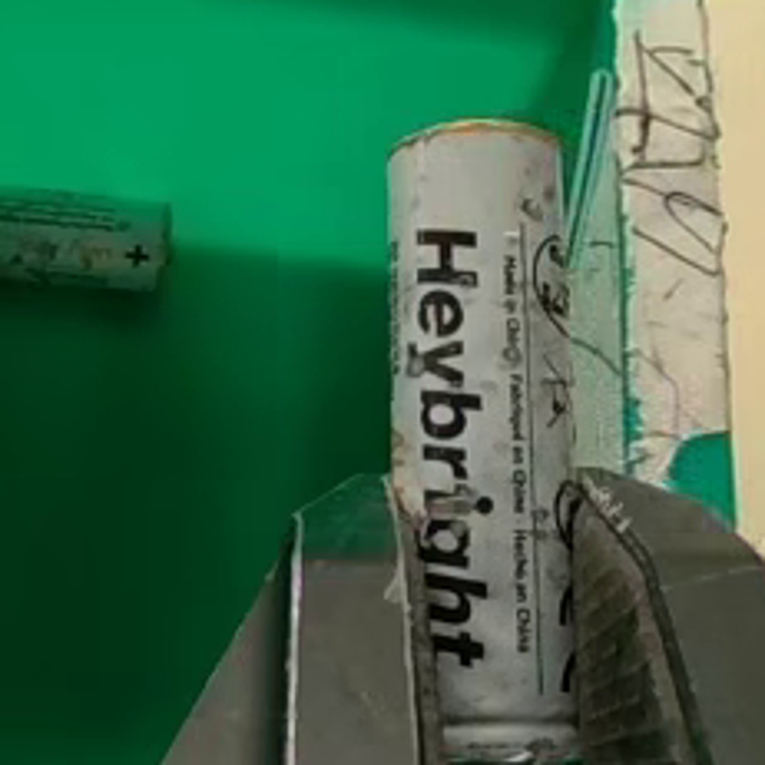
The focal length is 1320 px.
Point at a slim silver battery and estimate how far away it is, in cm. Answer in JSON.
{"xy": [481, 336], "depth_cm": 10.6}
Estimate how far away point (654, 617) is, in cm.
7.5
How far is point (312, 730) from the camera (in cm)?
6.7
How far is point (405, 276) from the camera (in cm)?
11.0
